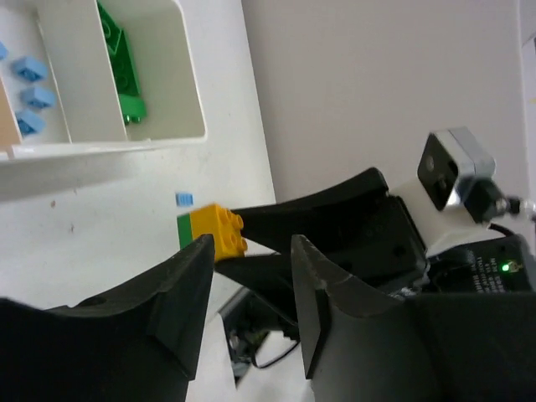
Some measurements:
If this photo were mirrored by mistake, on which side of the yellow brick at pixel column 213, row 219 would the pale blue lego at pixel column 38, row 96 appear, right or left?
right
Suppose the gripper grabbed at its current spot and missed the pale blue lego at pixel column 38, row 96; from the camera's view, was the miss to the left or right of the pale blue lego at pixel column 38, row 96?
right
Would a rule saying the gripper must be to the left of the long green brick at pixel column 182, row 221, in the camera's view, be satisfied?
no
